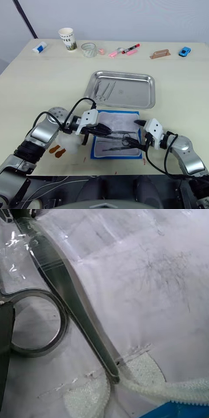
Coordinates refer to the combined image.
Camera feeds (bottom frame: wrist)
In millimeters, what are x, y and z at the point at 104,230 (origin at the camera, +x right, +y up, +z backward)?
(0, 35, -131)

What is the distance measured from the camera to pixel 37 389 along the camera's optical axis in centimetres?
9.2

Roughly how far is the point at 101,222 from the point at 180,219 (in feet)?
0.113

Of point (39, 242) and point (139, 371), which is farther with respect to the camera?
point (39, 242)

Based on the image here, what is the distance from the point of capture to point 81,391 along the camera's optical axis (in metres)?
0.091

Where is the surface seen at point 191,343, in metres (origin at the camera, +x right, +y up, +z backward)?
(0.027, -0.009, -0.101)

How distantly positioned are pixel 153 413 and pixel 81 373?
0.023 meters

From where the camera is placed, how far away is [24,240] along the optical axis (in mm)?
126

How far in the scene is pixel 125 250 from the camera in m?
0.124

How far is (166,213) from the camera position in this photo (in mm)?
138

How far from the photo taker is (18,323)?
0.343ft

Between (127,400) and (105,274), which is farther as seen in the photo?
(105,274)

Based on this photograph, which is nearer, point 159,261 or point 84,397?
point 84,397

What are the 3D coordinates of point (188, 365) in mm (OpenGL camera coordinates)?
(25, -15, -97)

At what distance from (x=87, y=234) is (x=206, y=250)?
0.048 metres

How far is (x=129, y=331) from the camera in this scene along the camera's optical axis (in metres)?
0.103

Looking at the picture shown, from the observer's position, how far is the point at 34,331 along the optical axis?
0.102 m

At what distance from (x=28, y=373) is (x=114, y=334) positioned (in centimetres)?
2.9

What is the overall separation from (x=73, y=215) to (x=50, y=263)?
3.0 cm

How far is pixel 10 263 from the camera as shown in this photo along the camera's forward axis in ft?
0.391

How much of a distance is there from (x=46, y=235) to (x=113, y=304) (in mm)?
44
